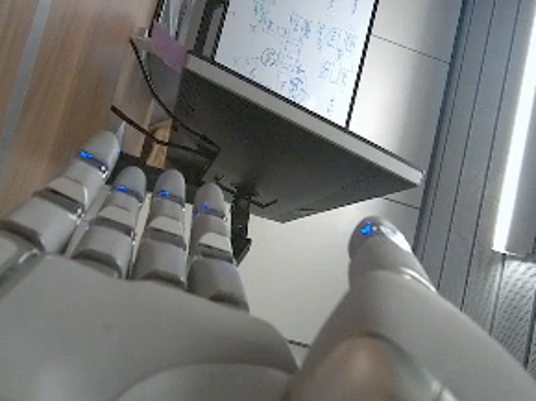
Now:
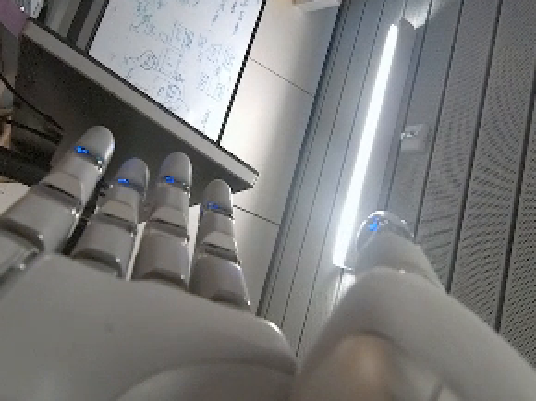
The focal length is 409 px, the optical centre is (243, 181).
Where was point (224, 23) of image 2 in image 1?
[342, 3]
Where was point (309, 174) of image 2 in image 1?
[451, 150]
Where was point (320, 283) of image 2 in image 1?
[477, 270]
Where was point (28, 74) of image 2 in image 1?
[190, 103]
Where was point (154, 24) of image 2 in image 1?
[271, 20]
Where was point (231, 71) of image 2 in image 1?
[354, 52]
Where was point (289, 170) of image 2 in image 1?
[426, 149]
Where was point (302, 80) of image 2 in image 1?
[433, 47]
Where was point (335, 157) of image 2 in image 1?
[483, 128]
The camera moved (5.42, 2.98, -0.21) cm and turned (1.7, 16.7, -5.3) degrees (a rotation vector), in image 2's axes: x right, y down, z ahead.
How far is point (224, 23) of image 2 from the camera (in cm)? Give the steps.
Same point in image 1: (342, 3)
Lens distortion: small, but non-square pixels can throw off triangulation
Estimated depth ≈ 224.6 cm
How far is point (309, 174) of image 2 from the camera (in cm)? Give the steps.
Same point in image 1: (451, 150)
Lens distortion: small
Without the rotation = (451, 150) rotated by (-1.7, -16.7, 5.3) degrees = (318, 177)
Disparity in x = 318 − 309 = 9 px, too small to triangulate
Estimated depth ≈ 252.5 cm
